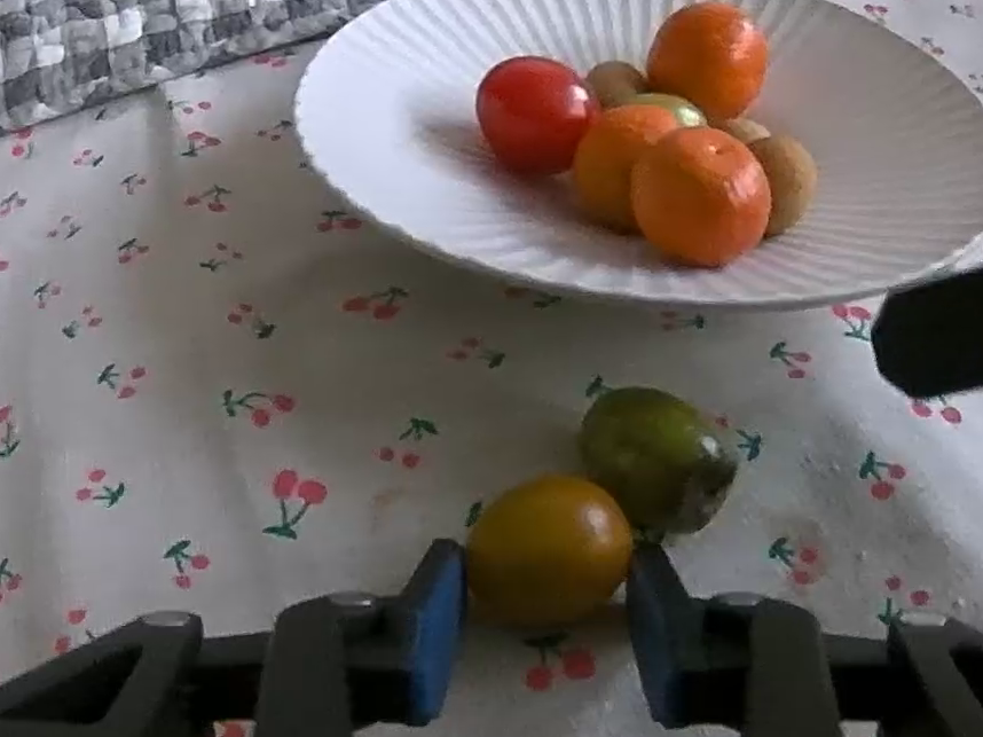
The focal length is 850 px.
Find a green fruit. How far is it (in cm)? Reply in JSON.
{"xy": [658, 459], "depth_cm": 16.8}
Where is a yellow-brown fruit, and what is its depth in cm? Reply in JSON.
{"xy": [549, 550], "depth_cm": 14.3}
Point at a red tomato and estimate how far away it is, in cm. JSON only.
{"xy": [534, 112], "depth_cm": 23.9}
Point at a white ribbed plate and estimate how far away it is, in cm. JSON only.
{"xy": [377, 164], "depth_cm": 21.9}
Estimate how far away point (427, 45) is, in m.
0.278
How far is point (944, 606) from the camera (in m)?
0.160
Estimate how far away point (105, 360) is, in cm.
20.8
